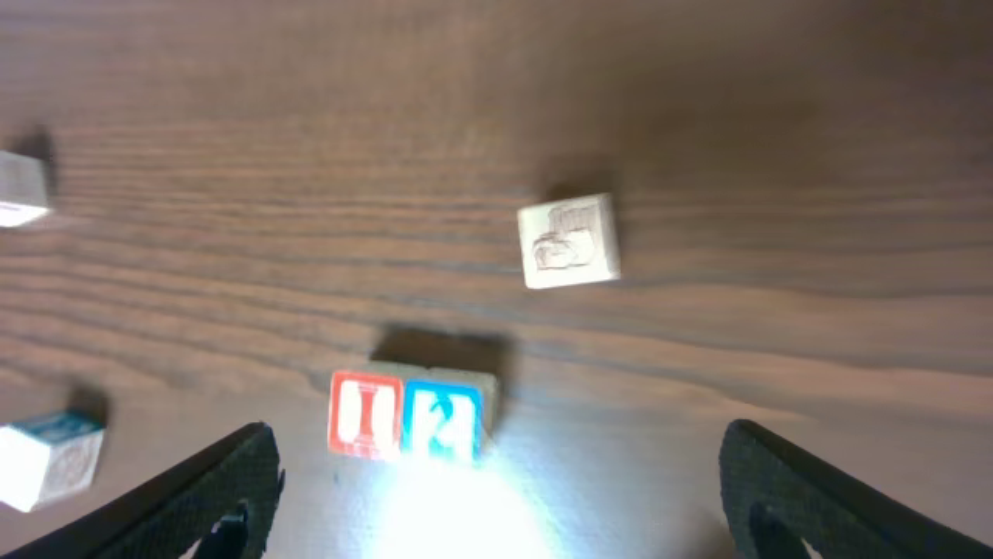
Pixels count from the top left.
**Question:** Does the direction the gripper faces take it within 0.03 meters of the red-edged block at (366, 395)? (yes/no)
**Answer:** No

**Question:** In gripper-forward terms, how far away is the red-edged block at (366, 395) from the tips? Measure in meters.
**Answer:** 0.085 meters more.

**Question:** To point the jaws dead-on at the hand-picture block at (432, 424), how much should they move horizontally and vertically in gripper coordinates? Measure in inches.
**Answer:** The gripper should go 0.9 inches to the left and 2.2 inches down.

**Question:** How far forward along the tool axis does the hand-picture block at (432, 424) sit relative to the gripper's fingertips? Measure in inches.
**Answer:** It's 3.0 inches.

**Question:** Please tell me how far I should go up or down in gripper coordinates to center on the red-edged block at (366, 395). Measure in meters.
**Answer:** The TCP, moving up or down in the tool frame to center on the red-edged block at (366, 395), needs to go 0.050 meters down.

